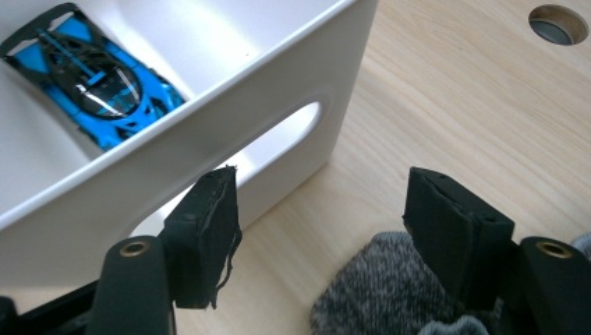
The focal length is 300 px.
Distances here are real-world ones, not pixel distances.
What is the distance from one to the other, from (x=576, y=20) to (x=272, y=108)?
344mm

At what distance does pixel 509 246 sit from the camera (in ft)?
0.221

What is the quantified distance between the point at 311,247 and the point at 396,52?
0.597 ft

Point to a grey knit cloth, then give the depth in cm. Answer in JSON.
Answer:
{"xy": [377, 293], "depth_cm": 17.2}

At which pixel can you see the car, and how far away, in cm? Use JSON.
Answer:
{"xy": [98, 77], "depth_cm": 21.8}

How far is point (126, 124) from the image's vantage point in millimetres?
205

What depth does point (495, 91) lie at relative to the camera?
0.245 m

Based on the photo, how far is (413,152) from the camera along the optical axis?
0.226m

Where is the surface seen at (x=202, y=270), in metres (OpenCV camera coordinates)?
(-0.021, 0.024, 0.069)

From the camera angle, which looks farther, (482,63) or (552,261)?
(482,63)

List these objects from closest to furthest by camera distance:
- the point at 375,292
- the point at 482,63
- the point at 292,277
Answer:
the point at 375,292, the point at 292,277, the point at 482,63

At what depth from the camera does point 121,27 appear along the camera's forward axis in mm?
271

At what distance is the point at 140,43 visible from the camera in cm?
26.4

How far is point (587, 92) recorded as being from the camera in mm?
244

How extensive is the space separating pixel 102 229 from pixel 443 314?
176 millimetres

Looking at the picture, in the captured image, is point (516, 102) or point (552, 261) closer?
point (552, 261)

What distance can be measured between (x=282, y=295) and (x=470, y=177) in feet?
0.509

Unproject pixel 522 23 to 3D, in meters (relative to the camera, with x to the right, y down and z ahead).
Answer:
(0.206, -0.131, 0.273)

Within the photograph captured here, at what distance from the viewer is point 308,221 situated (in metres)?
0.208
